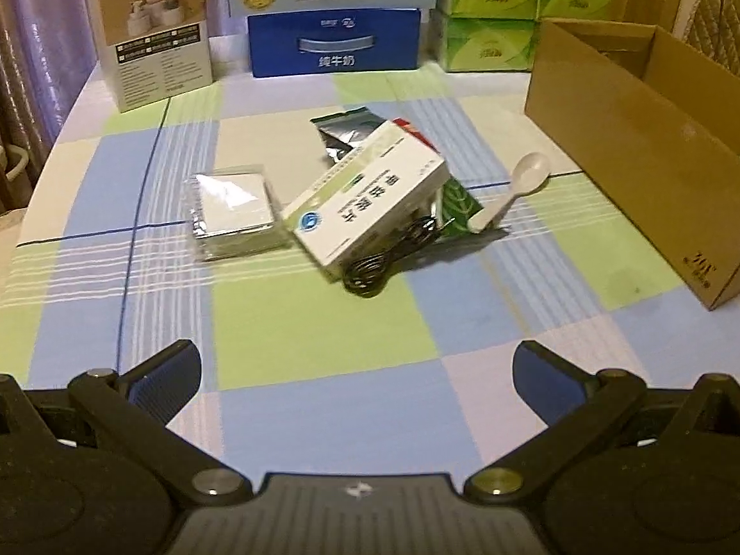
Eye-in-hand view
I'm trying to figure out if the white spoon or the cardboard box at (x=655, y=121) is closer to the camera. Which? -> The cardboard box
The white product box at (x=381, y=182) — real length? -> Roughly 12.2 centimeters
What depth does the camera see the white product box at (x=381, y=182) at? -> Roughly 36.5 centimeters
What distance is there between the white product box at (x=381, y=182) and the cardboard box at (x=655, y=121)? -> Roughly 25.4 centimeters
